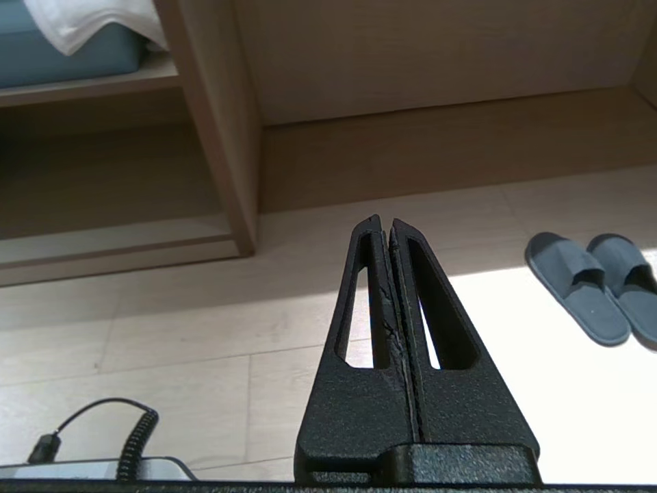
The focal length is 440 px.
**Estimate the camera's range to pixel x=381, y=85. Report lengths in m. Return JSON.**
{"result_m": 1.28}

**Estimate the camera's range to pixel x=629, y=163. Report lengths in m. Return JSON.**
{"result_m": 1.09}

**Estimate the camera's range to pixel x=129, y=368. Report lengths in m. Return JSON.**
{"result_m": 0.85}

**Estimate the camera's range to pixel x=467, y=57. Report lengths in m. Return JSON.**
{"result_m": 1.23}

